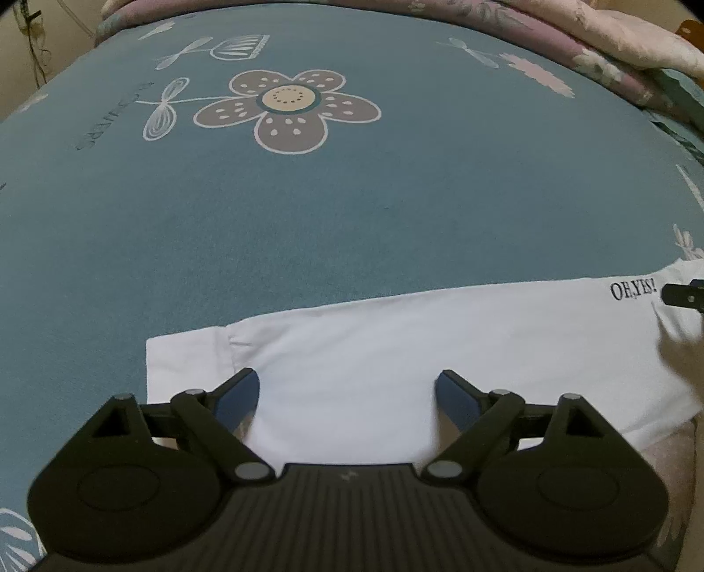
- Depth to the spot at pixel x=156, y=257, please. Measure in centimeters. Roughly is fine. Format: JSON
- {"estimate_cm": 19}
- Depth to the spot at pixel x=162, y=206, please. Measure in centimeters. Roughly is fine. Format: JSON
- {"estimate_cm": 21}
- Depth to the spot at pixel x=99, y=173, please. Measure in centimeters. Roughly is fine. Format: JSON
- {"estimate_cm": 23}
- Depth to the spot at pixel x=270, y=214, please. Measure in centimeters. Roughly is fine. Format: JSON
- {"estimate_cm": 21}
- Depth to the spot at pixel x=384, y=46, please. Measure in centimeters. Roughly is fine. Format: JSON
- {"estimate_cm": 38}
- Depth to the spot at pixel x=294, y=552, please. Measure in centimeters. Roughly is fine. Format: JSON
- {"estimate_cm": 4}
